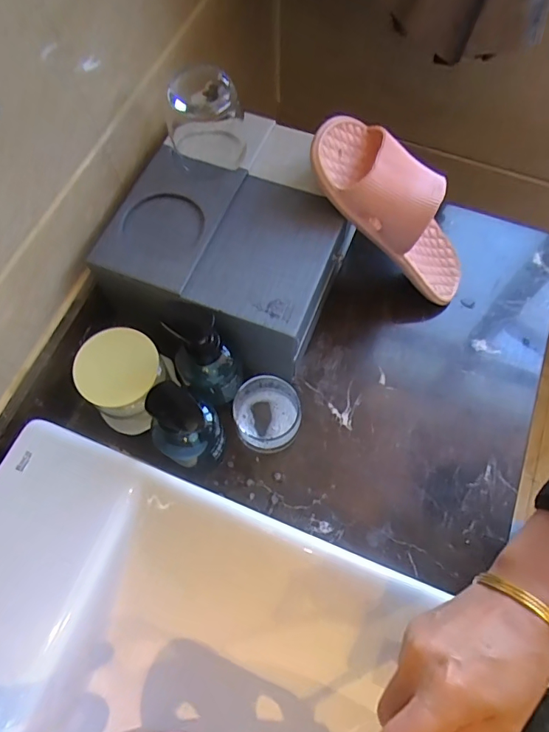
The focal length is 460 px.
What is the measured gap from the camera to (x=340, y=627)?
0.359 meters

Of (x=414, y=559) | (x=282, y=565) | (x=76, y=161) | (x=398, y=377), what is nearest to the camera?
(x=282, y=565)

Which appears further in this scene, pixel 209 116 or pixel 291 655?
pixel 209 116

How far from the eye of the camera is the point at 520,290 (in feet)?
1.987

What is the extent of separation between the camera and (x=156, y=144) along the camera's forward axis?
1.761 feet

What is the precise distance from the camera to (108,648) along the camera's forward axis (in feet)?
1.326

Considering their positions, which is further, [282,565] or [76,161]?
[76,161]

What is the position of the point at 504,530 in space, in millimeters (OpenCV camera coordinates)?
(244, 174, 490)

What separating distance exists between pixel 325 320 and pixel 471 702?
428 mm

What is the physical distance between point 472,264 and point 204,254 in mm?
372

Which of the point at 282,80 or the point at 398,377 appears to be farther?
the point at 282,80

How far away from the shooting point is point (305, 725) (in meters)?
0.369

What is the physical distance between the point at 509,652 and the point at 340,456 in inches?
11.66

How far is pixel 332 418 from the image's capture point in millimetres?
541

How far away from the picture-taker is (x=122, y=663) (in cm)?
40.5

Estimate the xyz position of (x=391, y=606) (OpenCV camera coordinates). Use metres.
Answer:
(0.088, 0.182, 0.348)

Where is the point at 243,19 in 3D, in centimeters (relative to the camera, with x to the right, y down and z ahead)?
(-4.9, -54.0, 71.9)

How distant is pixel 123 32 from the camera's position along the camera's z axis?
0.433 m

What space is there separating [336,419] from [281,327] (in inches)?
6.14

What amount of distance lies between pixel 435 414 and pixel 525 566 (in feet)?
0.948

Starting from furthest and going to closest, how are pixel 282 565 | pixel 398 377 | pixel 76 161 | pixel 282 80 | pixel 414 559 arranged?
1. pixel 282 80
2. pixel 398 377
3. pixel 414 559
4. pixel 76 161
5. pixel 282 565

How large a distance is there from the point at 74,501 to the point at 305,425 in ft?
0.844

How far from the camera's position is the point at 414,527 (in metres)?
0.494
